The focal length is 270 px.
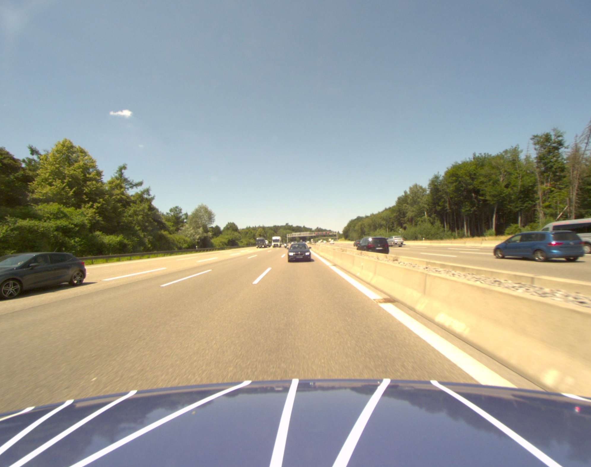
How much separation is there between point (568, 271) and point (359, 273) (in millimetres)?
8782

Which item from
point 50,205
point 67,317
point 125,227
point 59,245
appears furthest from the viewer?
point 125,227

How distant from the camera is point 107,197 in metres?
37.7

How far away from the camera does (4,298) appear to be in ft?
27.6

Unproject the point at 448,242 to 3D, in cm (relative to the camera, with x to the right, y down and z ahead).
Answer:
(2489, 165, 4398)

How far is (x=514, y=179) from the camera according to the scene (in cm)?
6686

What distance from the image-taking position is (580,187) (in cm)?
6699

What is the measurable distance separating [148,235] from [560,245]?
4879cm

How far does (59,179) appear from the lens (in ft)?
119

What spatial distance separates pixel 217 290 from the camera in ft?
31.7

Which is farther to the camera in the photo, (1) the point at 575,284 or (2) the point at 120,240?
(2) the point at 120,240

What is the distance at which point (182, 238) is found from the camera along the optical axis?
58.5 meters

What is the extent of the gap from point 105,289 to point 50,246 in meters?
23.7

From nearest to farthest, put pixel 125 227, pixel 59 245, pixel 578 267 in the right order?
1. pixel 578 267
2. pixel 59 245
3. pixel 125 227

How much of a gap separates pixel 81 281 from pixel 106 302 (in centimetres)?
434

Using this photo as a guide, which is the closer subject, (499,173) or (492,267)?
(492,267)

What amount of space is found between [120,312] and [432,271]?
829 cm

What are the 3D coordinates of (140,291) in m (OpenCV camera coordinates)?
(-5.77, 2.18, 9.93)

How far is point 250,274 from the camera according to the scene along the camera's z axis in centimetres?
1407

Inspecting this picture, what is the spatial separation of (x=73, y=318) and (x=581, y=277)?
15755 millimetres

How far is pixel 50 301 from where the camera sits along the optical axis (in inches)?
336

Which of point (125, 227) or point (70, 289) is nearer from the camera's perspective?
point (70, 289)

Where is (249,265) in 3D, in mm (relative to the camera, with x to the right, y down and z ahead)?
(-3425, 2387, 19753)
